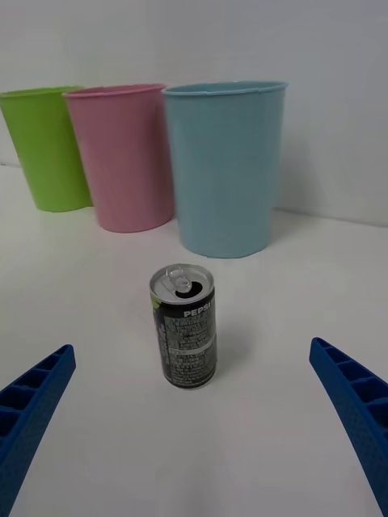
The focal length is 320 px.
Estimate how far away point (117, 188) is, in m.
0.52
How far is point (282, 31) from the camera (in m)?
0.46
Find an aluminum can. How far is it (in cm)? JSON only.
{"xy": [183, 328], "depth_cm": 24.7}
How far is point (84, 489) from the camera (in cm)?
22.1
